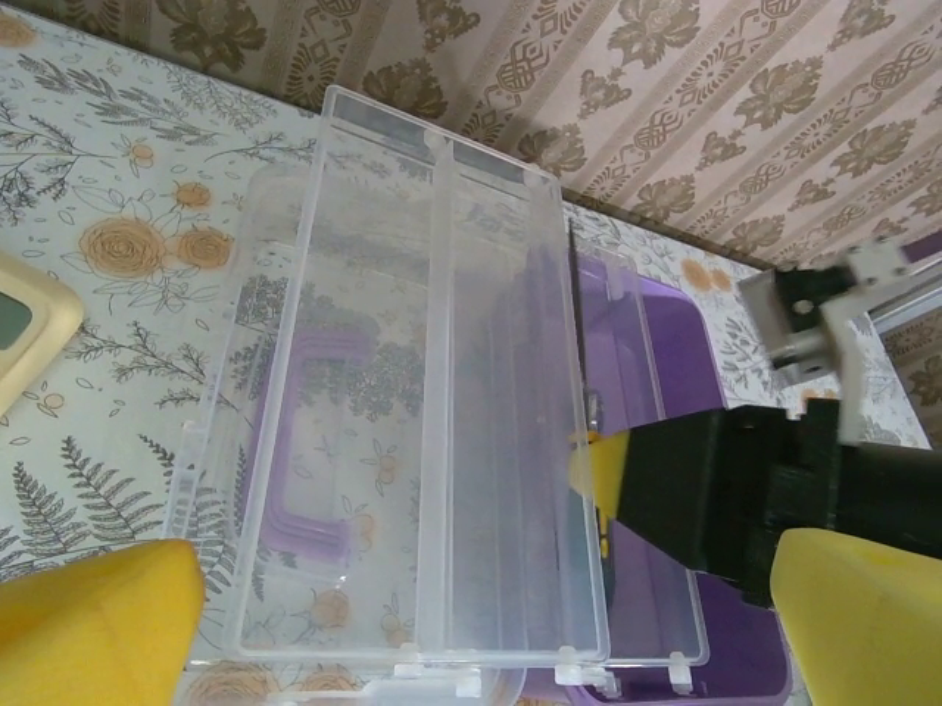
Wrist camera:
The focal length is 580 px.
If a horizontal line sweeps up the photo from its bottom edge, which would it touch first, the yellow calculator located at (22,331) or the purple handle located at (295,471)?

the purple handle

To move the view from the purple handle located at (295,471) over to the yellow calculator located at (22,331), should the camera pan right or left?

left

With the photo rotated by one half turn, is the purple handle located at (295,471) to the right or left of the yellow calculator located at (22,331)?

left

